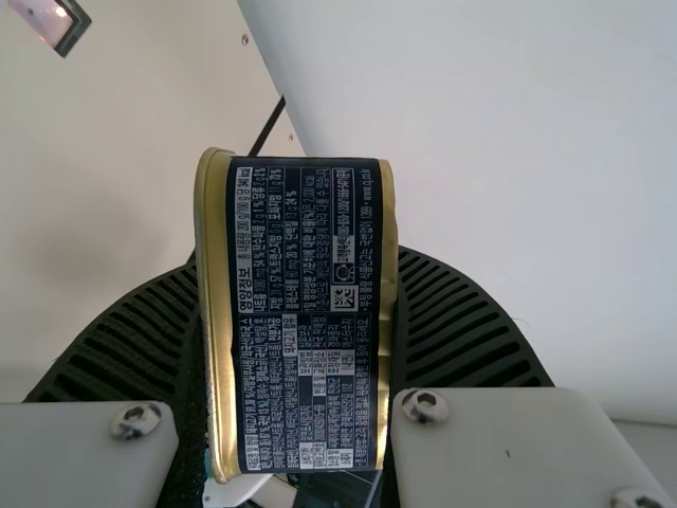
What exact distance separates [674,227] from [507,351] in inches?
34.26

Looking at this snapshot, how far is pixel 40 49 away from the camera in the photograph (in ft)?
1.288

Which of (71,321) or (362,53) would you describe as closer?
(71,321)

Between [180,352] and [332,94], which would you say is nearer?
[180,352]

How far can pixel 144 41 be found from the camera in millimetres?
488

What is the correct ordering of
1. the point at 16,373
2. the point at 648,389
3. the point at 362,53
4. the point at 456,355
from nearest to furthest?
the point at 456,355 → the point at 16,373 → the point at 362,53 → the point at 648,389

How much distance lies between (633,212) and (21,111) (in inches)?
36.07

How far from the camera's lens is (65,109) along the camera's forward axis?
0.434 meters

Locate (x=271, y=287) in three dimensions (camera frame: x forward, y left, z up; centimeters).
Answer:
(10.0, 1.6, -1.0)

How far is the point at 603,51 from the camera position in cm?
53.4

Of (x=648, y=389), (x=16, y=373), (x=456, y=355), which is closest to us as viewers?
(x=456, y=355)

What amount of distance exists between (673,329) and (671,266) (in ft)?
1.136

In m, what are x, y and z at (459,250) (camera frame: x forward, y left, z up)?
(1.096, -0.321, -0.008)

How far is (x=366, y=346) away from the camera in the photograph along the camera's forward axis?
10.4 cm

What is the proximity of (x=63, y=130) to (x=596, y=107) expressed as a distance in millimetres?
697

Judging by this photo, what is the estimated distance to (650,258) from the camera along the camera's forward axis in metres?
0.839

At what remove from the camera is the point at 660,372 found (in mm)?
1222

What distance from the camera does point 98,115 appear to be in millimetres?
471

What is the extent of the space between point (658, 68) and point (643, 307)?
2.354 feet

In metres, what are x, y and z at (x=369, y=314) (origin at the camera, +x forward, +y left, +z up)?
(0.102, -0.008, -0.017)

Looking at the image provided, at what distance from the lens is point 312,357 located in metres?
0.104

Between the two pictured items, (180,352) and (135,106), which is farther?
(135,106)

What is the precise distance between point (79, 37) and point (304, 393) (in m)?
0.479
